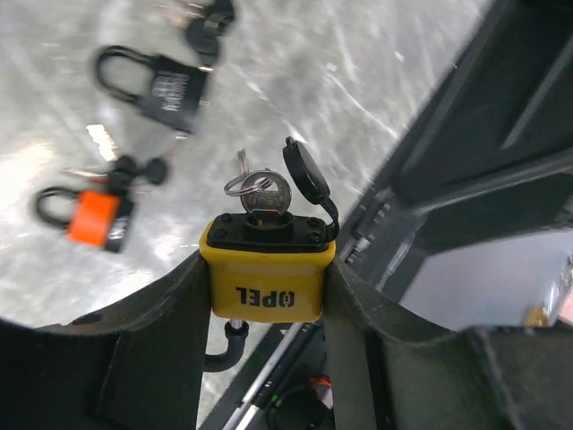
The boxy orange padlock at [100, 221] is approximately 0.041 meters in width.
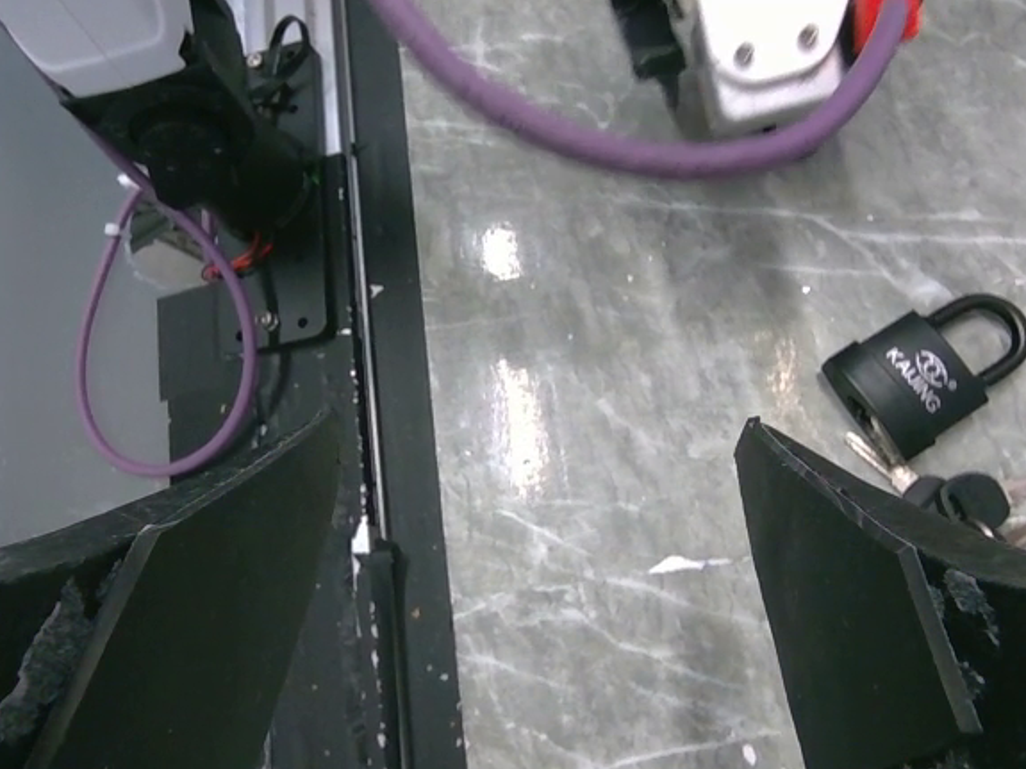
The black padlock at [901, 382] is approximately 0.051 meters in width.
